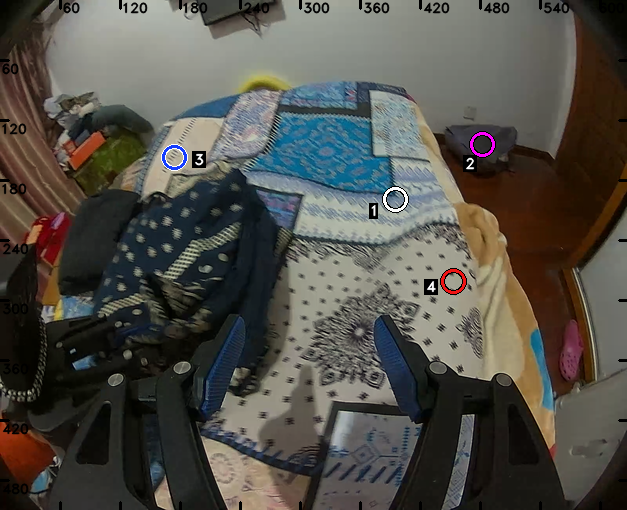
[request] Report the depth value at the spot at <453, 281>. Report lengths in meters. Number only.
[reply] 0.196
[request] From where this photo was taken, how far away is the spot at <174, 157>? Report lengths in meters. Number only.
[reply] 0.508
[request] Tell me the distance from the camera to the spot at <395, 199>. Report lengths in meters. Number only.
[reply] 0.360
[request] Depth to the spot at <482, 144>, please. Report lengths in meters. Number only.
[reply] 0.898
